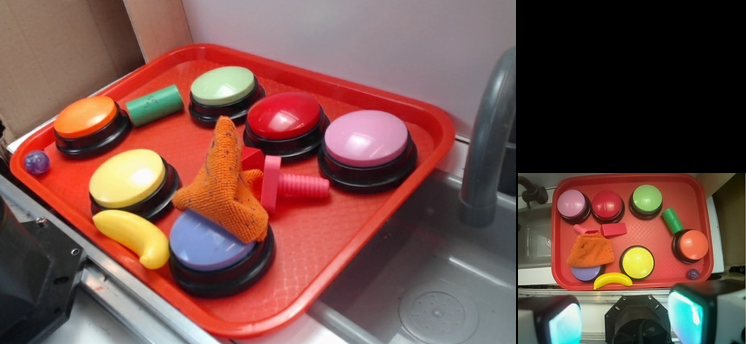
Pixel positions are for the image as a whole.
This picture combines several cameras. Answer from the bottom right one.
Q1. How broad is the green button @ (647, 198)? No need to be exact.
A1. 7 cm

Q2. What length does the cylinder @ (672, 221) have? No need to be exact.
A2. 6 cm

Q3. So which is further, the small purple ball @ (692, 275) or the orange cloth @ (591, 250)?
A3. The small purple ball

